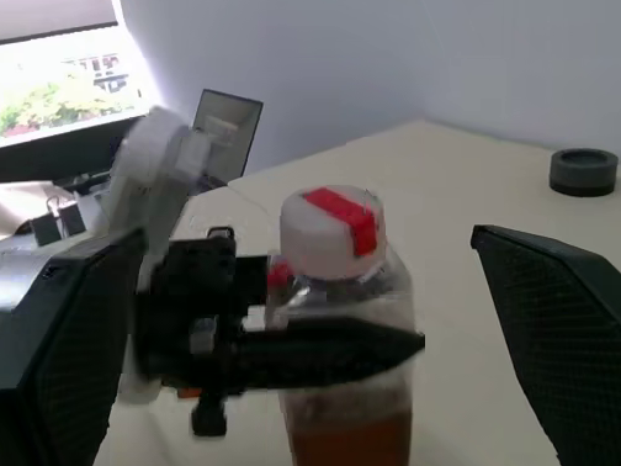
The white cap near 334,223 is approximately 3.6cm in width.
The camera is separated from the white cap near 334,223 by 16.1cm.
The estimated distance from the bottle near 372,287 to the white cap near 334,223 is 2.9cm.
